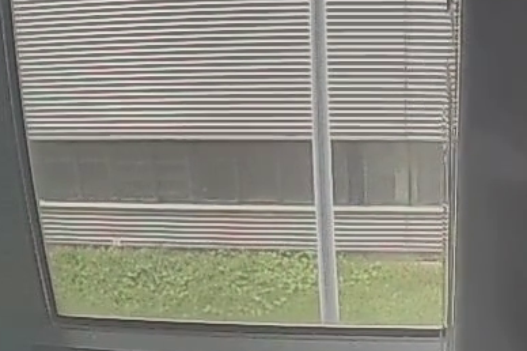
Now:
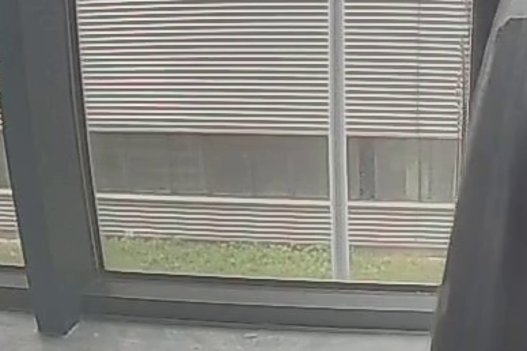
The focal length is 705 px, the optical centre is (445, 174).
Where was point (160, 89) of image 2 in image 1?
[117, 117]
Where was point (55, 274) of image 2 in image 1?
[2, 320]
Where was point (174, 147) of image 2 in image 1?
[134, 182]
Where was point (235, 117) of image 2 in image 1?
[200, 149]
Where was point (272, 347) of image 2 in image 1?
out of view
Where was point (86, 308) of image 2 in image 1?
out of view
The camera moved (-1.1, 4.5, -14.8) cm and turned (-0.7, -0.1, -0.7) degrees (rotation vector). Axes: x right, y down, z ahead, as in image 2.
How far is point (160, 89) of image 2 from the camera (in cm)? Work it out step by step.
In image 1: (117, 117)
Lens distortion: too large to triangulate
Depth by eye ≈ 122.7 cm
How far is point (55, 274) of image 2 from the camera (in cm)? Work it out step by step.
In image 1: (2, 320)
Lens distortion: too large to triangulate
Depth by eye ≈ 118.2 cm
